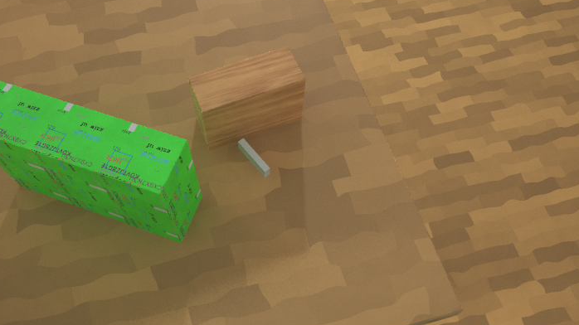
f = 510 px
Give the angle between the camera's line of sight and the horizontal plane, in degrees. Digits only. 62
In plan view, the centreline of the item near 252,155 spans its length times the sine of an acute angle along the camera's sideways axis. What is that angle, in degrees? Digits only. 44
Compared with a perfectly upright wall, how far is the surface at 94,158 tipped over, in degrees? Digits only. 90
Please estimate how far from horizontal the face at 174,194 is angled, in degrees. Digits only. 90
